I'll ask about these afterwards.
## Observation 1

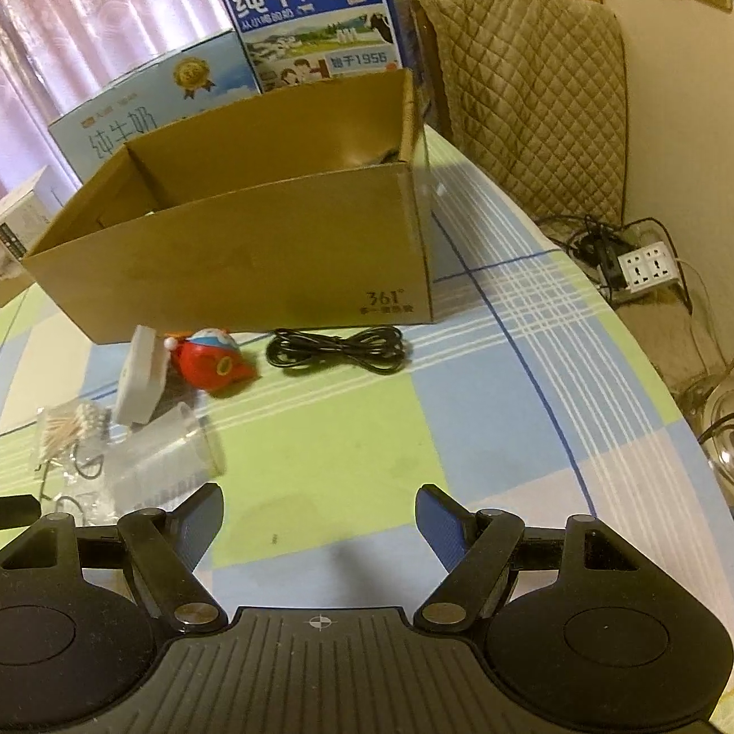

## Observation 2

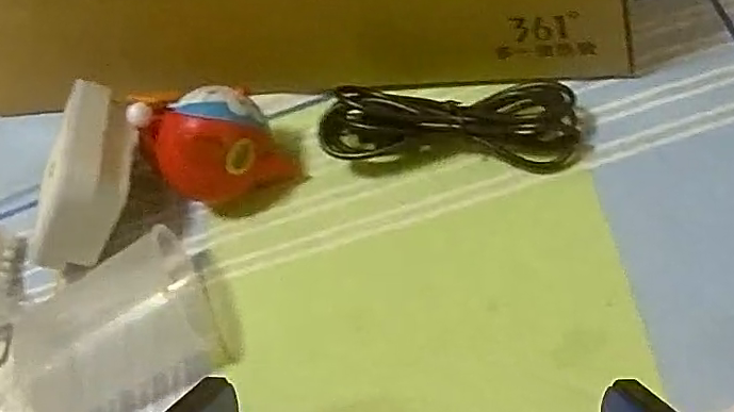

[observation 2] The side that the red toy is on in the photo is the left.
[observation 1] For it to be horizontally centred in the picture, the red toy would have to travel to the right.
